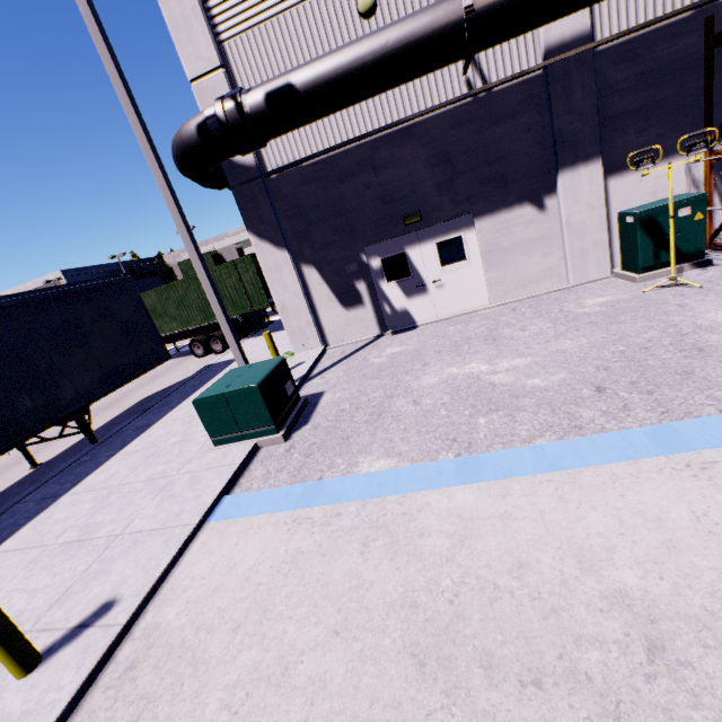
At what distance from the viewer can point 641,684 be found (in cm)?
207

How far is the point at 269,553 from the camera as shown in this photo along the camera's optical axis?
3.89 metres

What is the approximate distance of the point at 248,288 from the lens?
48.8 ft

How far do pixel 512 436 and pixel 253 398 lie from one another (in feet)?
13.3

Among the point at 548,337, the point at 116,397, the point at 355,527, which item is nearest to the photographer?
the point at 355,527

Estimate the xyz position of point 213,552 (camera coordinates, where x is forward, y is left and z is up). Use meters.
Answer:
(4.17, 1.70, -2.21)

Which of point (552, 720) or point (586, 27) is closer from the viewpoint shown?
point (552, 720)

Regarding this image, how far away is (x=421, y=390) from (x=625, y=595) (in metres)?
4.23

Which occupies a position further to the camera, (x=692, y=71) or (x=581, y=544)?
(x=692, y=71)

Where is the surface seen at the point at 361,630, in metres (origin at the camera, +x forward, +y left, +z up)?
(2.83, 0.00, -2.11)

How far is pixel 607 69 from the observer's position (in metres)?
7.95

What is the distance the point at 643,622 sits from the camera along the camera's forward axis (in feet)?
7.66

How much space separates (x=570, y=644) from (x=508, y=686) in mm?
489

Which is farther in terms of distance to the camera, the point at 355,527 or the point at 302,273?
the point at 302,273

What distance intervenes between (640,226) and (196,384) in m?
12.5

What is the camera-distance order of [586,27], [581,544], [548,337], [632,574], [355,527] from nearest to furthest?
1. [632,574]
2. [581,544]
3. [355,527]
4. [548,337]
5. [586,27]

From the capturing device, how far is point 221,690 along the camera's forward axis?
8.95ft

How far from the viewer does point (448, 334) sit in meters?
8.99

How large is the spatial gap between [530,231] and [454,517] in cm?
829

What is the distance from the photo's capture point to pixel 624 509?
10.2 ft

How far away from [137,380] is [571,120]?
18.5m

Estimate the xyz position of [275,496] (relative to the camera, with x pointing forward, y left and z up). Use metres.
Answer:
(4.80, 1.13, -1.81)

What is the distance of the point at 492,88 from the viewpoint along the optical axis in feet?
27.2
